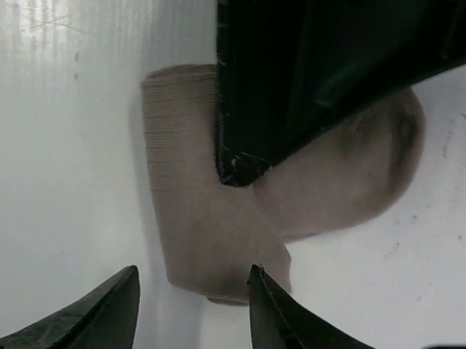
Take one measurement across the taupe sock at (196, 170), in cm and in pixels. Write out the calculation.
Real size: about 9.9 cm
Edge pixels: (164, 69), (240, 302)
Apparent size = sqrt((240 - 164)^2 + (302 - 69)^2) = 245 px
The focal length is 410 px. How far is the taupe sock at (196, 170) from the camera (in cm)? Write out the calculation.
Distance = focal length * real size / apparent size = 410 * 9.9 / 245 = 16.6 cm
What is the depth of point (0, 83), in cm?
16.6
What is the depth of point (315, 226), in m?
0.202
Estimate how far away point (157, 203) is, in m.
0.166
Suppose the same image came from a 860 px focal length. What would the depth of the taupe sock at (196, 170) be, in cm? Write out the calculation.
Distance = focal length * real size / apparent size = 860 * 9.9 / 245 = 34.8 cm
